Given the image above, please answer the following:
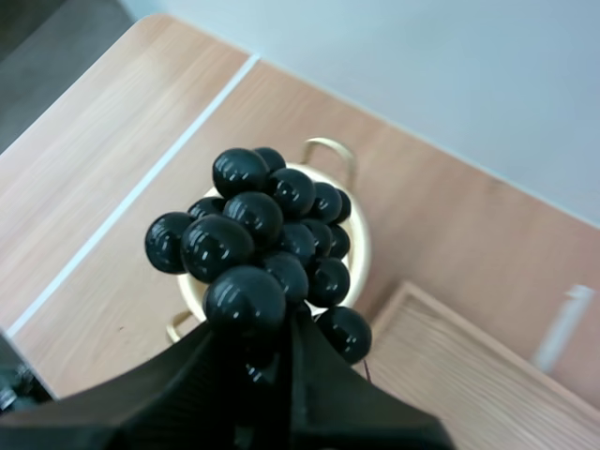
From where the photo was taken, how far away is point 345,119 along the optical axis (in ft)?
1.406

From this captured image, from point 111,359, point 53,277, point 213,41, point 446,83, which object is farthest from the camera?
point 213,41

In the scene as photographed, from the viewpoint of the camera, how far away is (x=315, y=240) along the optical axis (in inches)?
5.47

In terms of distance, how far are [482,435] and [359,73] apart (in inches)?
13.86

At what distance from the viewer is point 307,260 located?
0.437 ft

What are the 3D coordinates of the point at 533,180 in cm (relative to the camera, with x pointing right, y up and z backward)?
(22.1, 4.6, -34.3)

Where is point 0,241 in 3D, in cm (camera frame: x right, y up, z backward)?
(-37.6, -1.6, -44.8)

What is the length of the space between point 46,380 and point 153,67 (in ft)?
1.357

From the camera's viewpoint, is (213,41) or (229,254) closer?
(229,254)

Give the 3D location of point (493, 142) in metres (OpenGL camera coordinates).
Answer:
(0.179, 0.080, -0.337)

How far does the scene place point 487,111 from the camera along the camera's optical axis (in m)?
0.310

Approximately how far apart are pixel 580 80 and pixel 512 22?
2.35 inches

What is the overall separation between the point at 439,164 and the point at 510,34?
0.160m

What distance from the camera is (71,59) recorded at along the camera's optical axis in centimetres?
135.2

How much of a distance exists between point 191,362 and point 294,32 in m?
0.394

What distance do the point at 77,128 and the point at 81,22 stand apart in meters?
1.260

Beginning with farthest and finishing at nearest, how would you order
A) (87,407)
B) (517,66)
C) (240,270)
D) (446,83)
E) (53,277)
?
(53,277), (446,83), (517,66), (240,270), (87,407)

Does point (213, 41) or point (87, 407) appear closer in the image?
point (87, 407)

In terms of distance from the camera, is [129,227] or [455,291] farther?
[129,227]

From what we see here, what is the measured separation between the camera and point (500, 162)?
0.353 m

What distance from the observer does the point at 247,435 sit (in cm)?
10.3

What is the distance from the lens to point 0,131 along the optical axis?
129.9cm

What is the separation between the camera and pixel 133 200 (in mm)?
438
